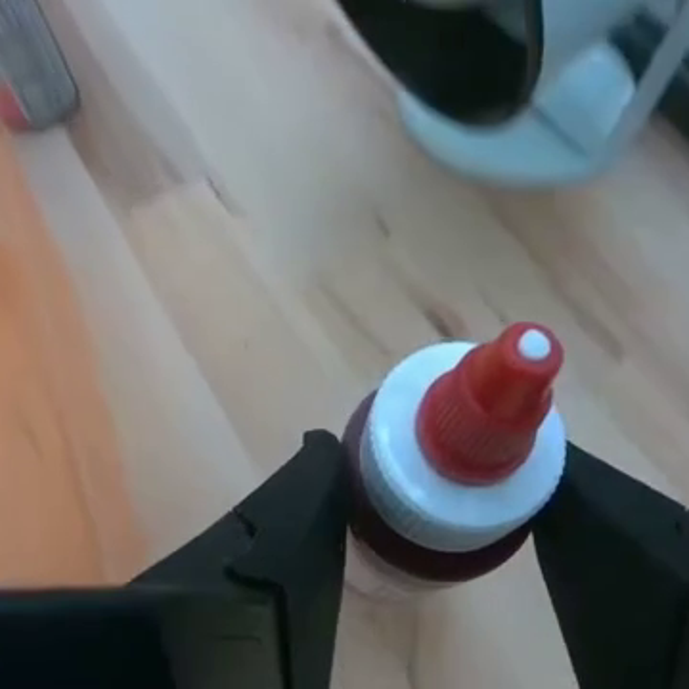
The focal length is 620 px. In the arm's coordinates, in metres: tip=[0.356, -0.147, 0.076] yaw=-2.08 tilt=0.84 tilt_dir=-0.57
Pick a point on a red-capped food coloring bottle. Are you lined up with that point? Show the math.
Red-capped food coloring bottle: at (456, 450)
Spot straight below the gripper: (437, 453)
Offset right in the picture ≈ -0.002 m
Offset up in the picture ≈ -0.009 m
Picture right, in the arm's axes = (cos(yaw), sin(yaw)) = (cos(-2.08), sin(-2.08)) = (-0.487, -0.873)
Picture up, in the arm's axes = (-sin(yaw), cos(yaw)) = (0.873, -0.487)
Move = offset right × picture right + offset up × picture up = -0.002 × (-0.487, -0.873) + (-0.009) × (0.873, -0.487) = (-0.007, 0.006) m
New position = tip + move = (0.356, -0.147) + (-0.007, 0.006) = (0.349, -0.141) m
Distance to move = √((-0.007)² + 0.006²) = 0.009 m
Lined up (within 0.02 m)? 0.009 < 0.02, so yes
